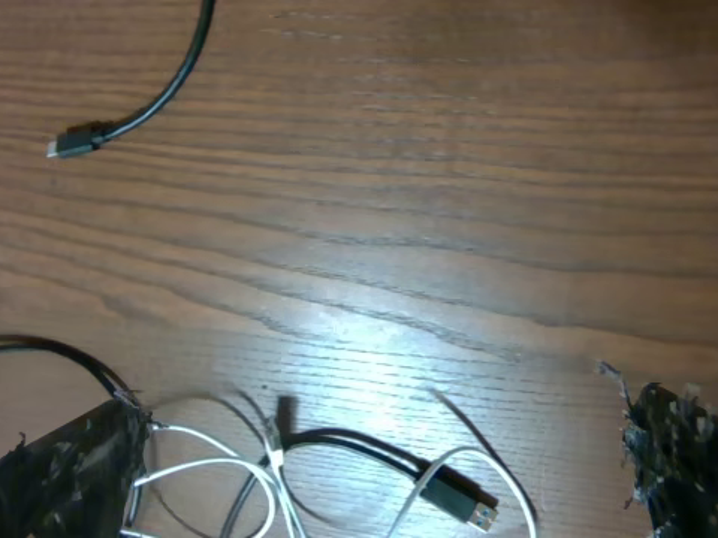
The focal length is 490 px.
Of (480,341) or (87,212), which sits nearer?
(480,341)

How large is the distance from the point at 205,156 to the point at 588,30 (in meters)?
0.168

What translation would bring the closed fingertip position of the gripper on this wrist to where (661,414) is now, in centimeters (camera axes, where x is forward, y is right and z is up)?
(-1.3, 5.0, 0.9)

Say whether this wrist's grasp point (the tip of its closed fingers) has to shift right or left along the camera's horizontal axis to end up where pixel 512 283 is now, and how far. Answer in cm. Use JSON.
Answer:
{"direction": "right", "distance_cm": 6.5}

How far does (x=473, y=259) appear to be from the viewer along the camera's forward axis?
0.212 meters

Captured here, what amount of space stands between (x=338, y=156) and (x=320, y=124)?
1.5 centimetres

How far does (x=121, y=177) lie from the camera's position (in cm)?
23.9

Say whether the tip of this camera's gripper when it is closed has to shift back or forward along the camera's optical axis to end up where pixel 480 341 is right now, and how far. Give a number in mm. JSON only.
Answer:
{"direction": "forward", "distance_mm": 128}

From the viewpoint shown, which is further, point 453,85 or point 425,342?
point 425,342

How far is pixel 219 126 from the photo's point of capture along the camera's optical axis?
8.68 inches

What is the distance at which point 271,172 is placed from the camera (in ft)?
0.726

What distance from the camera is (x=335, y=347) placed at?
0.241 m

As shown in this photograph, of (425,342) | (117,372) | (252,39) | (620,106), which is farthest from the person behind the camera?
(117,372)

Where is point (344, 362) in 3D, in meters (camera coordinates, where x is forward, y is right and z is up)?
(0.242, -0.007, -0.046)

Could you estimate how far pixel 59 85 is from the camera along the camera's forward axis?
9.14 inches

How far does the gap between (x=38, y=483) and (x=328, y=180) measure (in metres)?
0.168

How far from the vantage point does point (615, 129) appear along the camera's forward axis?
185mm

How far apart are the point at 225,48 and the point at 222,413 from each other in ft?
0.607

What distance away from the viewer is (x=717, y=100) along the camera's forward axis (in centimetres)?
17.4

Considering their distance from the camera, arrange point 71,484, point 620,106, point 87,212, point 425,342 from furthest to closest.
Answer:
point 87,212 > point 425,342 > point 620,106 > point 71,484

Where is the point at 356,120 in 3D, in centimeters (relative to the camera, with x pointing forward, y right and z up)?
(20.6, -0.1, 6.3)

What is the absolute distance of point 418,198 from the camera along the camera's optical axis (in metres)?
0.210

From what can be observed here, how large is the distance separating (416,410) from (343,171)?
0.122 m

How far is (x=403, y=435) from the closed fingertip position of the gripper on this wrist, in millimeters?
162

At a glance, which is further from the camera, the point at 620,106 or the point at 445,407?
the point at 445,407

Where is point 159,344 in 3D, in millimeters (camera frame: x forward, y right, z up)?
(264, -107, -41)

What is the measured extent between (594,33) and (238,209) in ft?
0.543
